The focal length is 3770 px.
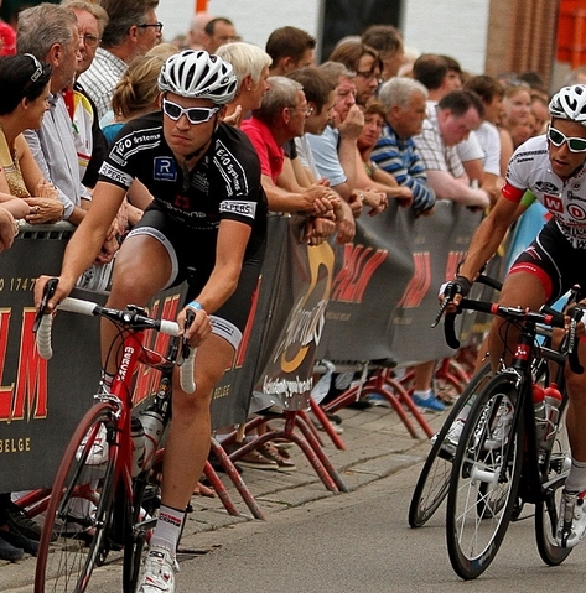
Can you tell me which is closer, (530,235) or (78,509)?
(78,509)

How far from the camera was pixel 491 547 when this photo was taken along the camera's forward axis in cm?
1599

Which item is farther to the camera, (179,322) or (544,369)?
(544,369)

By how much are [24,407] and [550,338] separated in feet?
12.5

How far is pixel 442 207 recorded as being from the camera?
87.3 ft

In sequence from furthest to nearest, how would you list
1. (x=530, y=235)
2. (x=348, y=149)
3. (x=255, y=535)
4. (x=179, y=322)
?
(x=530, y=235) > (x=348, y=149) > (x=255, y=535) > (x=179, y=322)

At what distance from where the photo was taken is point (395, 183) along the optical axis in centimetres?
2496

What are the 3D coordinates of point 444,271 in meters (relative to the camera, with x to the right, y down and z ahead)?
(1.08, -0.18, 26.99)

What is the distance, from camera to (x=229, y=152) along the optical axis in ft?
45.6

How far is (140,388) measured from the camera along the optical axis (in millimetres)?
16868

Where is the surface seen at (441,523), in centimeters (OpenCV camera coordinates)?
(73, 111, 1844)

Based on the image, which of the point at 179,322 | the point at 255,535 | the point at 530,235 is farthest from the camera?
the point at 530,235

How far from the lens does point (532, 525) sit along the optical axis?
1898 cm

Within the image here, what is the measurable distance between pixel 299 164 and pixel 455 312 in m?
4.45

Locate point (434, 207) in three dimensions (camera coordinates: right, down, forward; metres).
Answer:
(0.97, -0.61, 25.88)

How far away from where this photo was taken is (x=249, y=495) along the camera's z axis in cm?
1846

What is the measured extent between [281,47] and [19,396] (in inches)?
341

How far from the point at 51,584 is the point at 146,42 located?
27.0ft

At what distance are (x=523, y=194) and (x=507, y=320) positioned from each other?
1.54 m

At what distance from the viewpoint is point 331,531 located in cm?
1788

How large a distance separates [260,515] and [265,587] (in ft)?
10.4

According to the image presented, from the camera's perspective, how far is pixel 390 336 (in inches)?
974

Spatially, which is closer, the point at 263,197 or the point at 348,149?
the point at 263,197
